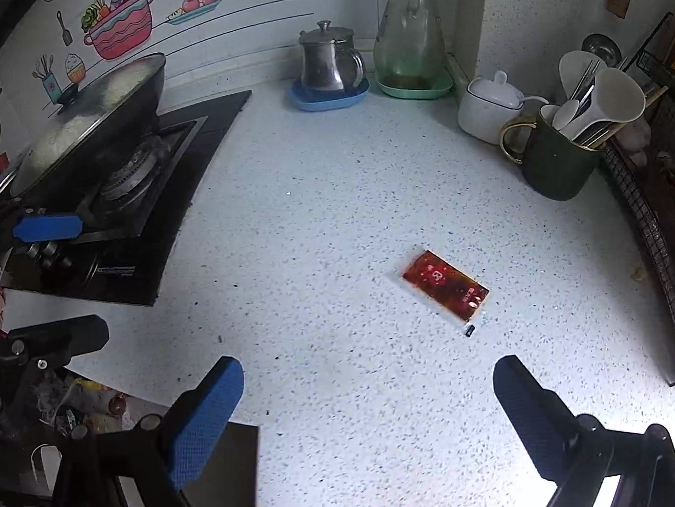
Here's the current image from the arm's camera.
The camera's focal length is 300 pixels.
d(the steel teapot at (328,63), the small red sauce packet at (445,285))	33.5 cm.
measured distance the white speckled countertop at (318,231) to the black gas hob at (162,193)	23.4 cm.
object length the small red sauce packet at (445,285)	6.8 cm.
